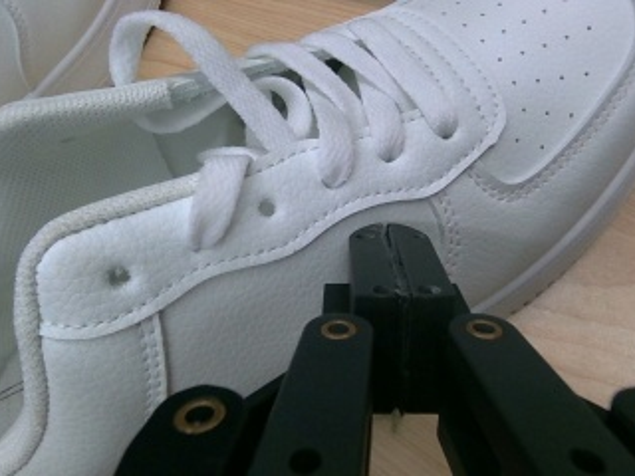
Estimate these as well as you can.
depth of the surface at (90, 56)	23.9 cm.
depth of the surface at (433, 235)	11.3 cm.
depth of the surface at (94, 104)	9.4 cm.
